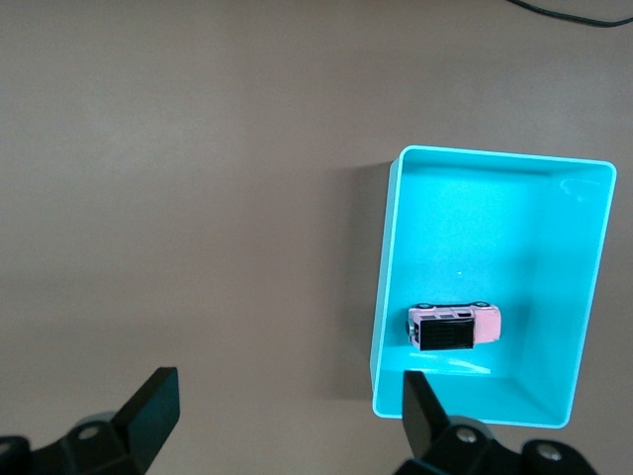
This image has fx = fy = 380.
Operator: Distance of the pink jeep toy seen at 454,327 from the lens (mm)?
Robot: about 491 mm
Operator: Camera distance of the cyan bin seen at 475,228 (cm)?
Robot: about 53 cm
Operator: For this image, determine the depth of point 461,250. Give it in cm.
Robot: about 53 cm
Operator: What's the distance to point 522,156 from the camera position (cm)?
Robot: about 41 cm
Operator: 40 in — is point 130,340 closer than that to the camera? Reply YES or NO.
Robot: YES
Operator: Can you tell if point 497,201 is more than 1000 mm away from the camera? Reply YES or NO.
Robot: NO
